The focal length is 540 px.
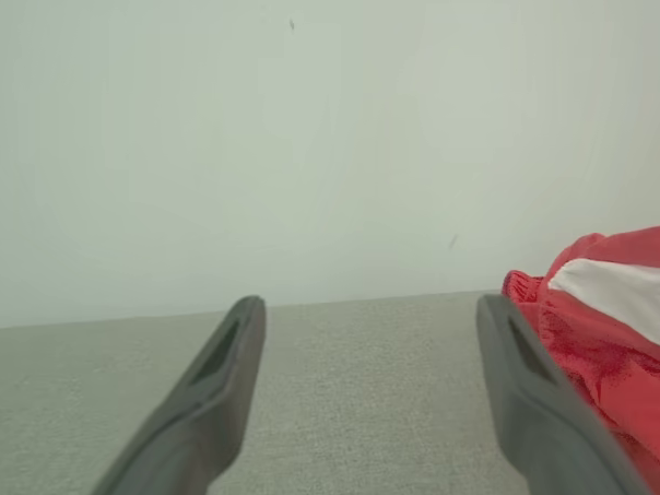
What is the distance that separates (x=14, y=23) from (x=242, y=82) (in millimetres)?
224

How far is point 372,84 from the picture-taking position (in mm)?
597

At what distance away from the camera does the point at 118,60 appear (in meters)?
0.566

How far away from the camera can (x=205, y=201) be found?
616 mm

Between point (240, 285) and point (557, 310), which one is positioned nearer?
point (557, 310)

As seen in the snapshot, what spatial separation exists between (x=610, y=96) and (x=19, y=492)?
689 mm

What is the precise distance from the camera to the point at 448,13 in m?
0.583

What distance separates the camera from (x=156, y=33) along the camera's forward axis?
0.561 m

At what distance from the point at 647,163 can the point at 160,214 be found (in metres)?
0.603

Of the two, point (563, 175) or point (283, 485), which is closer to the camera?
point (283, 485)

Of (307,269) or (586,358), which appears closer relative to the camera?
(586,358)

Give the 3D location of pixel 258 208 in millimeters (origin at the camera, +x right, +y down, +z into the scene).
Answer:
(-81, -44, 624)

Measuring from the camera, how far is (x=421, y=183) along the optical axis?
2.083 ft

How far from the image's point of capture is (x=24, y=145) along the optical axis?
1.901 feet

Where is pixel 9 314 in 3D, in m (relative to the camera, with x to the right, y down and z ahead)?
(-0.376, 0.079, 0.631)

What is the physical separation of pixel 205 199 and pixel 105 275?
0.150 metres

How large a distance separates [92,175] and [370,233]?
318 millimetres

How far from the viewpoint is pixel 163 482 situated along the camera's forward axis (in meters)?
0.070

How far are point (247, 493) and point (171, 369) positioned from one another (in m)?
0.143

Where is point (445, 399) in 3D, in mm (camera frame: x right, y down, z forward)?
(74, 97, 327)

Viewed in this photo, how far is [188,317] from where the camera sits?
475 millimetres
